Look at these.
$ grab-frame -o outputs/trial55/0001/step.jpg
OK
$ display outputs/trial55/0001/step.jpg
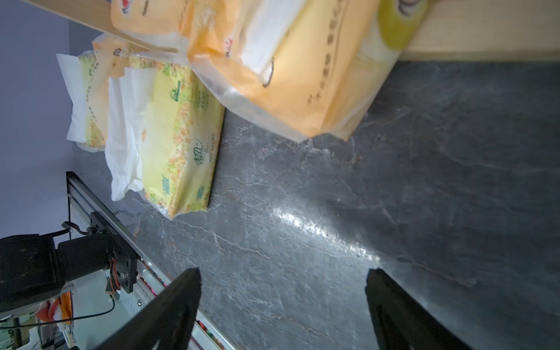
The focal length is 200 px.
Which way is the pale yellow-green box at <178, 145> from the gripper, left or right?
Left
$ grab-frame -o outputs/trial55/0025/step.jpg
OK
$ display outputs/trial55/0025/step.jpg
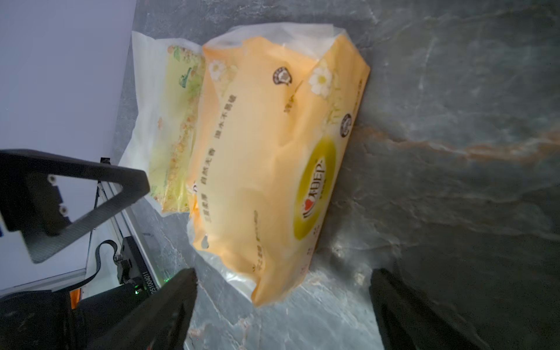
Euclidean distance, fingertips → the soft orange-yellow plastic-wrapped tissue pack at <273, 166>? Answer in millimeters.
55 mm
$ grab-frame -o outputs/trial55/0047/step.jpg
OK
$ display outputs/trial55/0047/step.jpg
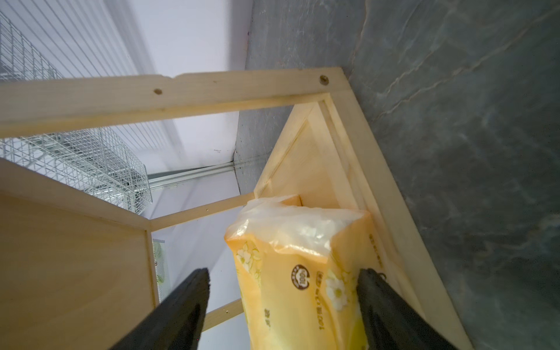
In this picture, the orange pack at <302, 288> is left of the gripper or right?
Right
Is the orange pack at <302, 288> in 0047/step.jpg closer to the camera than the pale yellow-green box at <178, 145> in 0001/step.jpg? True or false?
True
